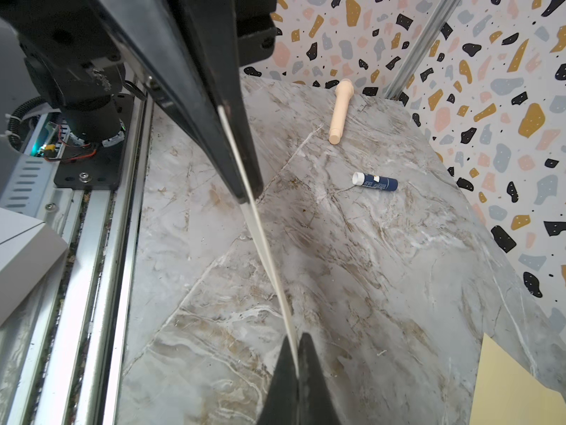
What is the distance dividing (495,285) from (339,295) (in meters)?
0.34

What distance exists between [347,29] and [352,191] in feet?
1.48

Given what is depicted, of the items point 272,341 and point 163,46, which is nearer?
point 163,46

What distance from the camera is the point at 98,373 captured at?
25.1 cm

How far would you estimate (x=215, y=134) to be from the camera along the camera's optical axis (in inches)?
3.23

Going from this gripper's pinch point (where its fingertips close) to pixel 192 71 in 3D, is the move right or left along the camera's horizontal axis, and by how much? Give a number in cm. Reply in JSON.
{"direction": "left", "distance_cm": 3.3}

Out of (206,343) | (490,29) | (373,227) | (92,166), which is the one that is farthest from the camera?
(490,29)

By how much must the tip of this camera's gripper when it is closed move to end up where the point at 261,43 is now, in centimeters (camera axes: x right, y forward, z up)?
(-1.6, 3.4, 13.5)

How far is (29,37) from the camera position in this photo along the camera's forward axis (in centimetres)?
9.1

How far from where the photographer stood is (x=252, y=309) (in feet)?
1.03

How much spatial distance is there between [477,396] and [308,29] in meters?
0.78

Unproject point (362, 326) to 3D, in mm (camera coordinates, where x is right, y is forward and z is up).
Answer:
(114, 337, -153)

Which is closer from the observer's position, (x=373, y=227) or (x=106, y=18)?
(x=106, y=18)

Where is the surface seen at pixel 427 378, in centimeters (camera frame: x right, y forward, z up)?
(20.2, 32.1, -21.5)

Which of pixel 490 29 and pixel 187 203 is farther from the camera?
pixel 490 29

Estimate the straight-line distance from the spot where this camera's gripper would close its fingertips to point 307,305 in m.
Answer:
0.25

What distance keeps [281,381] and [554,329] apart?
0.65m

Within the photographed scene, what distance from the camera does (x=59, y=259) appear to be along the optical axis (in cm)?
29.3

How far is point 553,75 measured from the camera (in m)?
0.43

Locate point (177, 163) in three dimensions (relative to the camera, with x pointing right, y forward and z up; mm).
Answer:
(-174, 408, 76)

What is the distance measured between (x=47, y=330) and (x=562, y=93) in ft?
2.81

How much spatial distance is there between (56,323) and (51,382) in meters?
0.05

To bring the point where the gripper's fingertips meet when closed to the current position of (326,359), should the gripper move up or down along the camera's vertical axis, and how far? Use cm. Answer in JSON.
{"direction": "down", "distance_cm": 12.6}

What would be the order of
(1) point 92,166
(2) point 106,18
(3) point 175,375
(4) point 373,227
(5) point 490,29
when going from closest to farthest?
(2) point 106,18 < (3) point 175,375 < (1) point 92,166 < (4) point 373,227 < (5) point 490,29

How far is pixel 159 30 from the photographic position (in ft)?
0.24

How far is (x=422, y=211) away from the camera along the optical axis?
50.4 centimetres

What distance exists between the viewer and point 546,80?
1.454 ft
